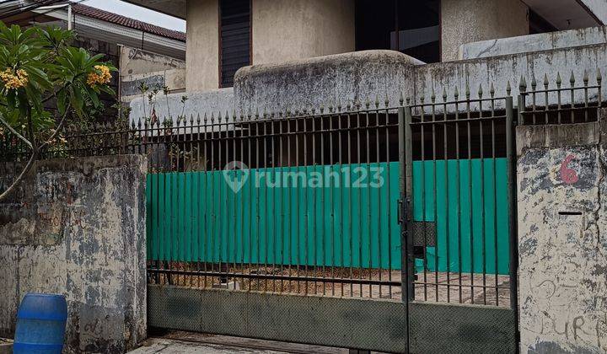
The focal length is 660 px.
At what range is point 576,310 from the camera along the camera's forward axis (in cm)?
496

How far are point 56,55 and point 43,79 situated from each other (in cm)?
52

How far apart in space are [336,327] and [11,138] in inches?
201

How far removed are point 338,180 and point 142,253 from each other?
8.13 feet

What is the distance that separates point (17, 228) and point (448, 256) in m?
5.46

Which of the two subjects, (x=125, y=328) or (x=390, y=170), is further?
(x=125, y=328)

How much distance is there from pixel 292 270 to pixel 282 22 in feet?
23.5

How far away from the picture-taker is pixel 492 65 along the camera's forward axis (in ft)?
32.1

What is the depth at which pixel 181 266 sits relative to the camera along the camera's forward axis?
24.4 feet

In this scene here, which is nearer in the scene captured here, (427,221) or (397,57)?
(427,221)

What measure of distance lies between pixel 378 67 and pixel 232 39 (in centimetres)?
480

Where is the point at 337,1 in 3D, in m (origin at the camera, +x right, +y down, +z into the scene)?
(0.69, -3.56, 13.33)

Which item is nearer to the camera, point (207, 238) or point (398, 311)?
point (398, 311)

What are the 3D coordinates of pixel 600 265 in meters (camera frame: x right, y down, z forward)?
(2.21, 0.66, 4.88)

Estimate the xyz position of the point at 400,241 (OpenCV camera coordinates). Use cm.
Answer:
(87, 58, 595)

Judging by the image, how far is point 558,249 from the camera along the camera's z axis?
5.05 m

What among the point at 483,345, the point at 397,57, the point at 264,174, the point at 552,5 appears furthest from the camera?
the point at 552,5

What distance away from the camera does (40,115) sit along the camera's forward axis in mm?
7891

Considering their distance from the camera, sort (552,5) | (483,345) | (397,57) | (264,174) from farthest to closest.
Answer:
1. (552,5)
2. (397,57)
3. (264,174)
4. (483,345)

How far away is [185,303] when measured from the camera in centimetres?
714

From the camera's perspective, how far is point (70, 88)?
7.20 m

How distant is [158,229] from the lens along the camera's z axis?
24.5 feet

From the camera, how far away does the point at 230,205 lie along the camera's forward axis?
22.7ft
